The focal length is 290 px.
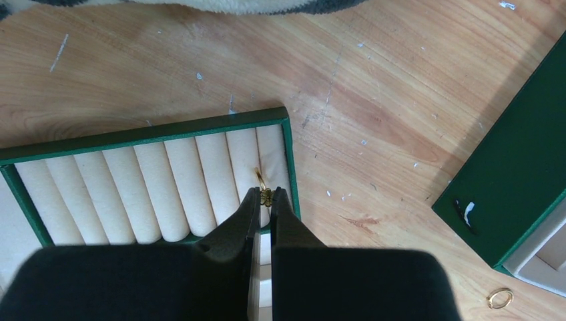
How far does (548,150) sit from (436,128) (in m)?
0.054

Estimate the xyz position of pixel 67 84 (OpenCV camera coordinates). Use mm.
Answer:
(-114, -40, 153)

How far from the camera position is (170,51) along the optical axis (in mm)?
150

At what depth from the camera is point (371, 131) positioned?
17.5 centimetres

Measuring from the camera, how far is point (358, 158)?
18.2cm

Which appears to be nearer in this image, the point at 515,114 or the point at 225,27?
the point at 225,27

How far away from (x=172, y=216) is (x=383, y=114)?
0.454 feet

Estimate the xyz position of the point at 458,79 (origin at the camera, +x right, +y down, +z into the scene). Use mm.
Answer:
(104, -46, 167)

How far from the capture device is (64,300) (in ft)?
0.098

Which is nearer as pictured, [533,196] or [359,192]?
[533,196]

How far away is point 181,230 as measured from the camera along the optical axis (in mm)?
171

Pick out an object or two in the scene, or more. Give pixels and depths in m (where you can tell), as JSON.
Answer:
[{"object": "loose gold ring", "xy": [498, 297]}, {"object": "tray", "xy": [153, 134], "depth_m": 0.151}, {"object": "wooden table", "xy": [374, 100], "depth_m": 0.168}]

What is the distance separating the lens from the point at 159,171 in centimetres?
15.6

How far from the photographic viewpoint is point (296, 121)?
0.170 m

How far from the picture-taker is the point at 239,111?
0.165m

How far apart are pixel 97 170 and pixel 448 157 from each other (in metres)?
0.211

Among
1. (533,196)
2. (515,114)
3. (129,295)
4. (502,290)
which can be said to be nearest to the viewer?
(129,295)

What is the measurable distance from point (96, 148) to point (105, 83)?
0.036 meters
